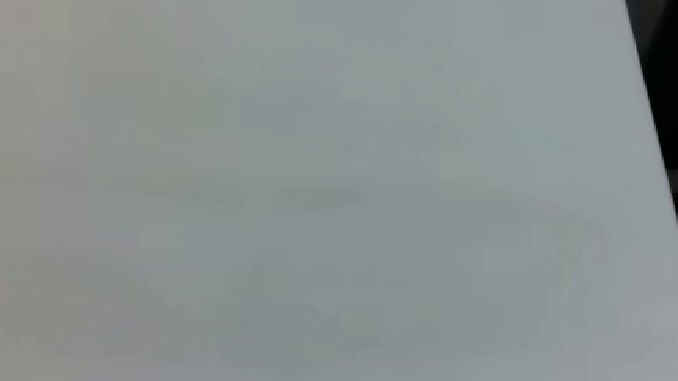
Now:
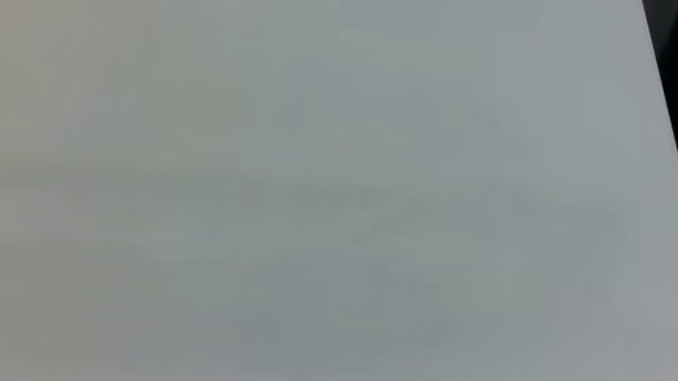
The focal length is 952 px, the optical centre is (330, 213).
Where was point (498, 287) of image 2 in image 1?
[483, 290]
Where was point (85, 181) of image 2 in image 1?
[70, 185]
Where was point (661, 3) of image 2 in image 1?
[645, 5]
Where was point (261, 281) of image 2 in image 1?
[247, 285]
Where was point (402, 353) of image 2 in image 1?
[388, 356]
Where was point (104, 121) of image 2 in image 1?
[88, 125]
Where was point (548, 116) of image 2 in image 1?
[533, 119]
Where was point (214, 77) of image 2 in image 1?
[199, 81]
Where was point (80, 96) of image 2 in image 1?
[65, 100]
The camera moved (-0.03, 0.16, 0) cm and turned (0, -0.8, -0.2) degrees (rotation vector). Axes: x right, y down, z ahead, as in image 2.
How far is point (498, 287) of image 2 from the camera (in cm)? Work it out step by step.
Match in image 1: (483, 290)
Lens distortion: small
Corrected for the turn = (483, 290) rotated by (0, 0.8, 0.2) degrees = (496, 291)
Disparity in y = 291 − 287 = 4 px, too small to triangulate
Depth by eye ≈ 49.2 cm
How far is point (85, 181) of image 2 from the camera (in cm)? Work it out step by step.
Match in image 1: (70, 185)
Lens distortion: small
Corrected for the turn = (70, 185) rotated by (0, 0.8, 0.2) degrees = (84, 184)
Disparity in y = 184 − 181 = 3 px, too small to triangulate
Depth by eye ≈ 49.4 cm
